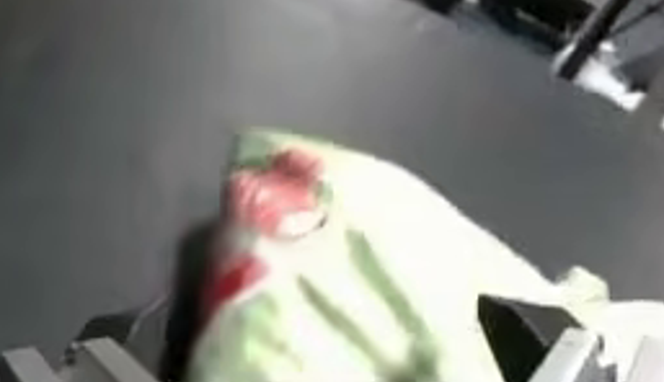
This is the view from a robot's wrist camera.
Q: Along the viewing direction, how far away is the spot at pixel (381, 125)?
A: About 0.428 m.
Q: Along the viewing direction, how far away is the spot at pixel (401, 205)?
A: About 0.282 m.
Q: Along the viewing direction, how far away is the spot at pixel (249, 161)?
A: About 0.285 m.
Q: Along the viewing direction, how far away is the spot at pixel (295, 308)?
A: About 0.228 m.
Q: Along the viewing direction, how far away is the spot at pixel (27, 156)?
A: About 0.273 m.
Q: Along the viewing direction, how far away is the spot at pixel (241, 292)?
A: About 0.229 m.
